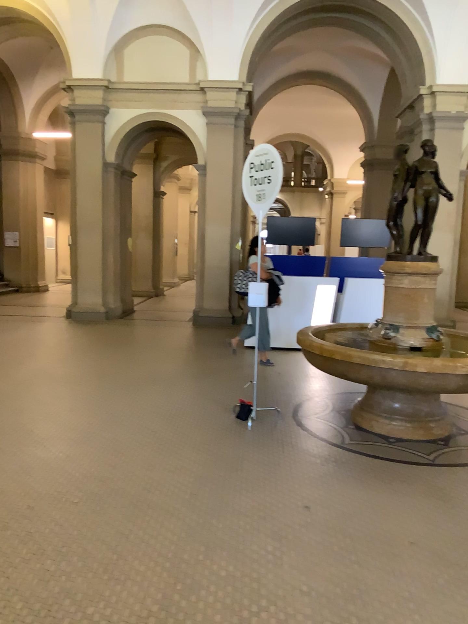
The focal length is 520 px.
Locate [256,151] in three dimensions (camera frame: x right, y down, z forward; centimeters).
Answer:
(21, -138, 464)

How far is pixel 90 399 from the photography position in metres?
5.00

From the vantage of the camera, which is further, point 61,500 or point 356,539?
point 61,500

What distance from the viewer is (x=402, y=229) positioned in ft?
15.2

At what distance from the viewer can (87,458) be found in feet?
12.3

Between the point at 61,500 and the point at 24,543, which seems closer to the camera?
the point at 24,543

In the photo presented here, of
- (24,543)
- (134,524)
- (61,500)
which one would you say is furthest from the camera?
(61,500)

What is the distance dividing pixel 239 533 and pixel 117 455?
1318 millimetres

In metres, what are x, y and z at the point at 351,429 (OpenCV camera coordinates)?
(1.02, 1.07, 4.47)

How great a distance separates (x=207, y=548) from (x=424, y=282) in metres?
2.99

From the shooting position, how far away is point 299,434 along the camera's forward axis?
438 centimetres

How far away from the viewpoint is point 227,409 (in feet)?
16.4

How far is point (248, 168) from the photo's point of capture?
15.5 feet

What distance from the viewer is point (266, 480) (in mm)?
3525

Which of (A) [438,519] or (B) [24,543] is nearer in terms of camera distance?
(B) [24,543]

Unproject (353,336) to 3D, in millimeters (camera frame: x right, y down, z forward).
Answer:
(1085, 281, 4668)

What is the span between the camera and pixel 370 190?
4973 mm

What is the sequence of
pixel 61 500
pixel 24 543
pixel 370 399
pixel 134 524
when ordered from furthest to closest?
1. pixel 370 399
2. pixel 61 500
3. pixel 134 524
4. pixel 24 543

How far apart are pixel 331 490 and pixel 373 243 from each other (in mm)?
2366

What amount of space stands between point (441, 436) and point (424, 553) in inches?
67.5

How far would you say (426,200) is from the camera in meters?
4.58

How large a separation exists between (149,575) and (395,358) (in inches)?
96.3

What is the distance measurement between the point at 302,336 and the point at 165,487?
1.87 metres
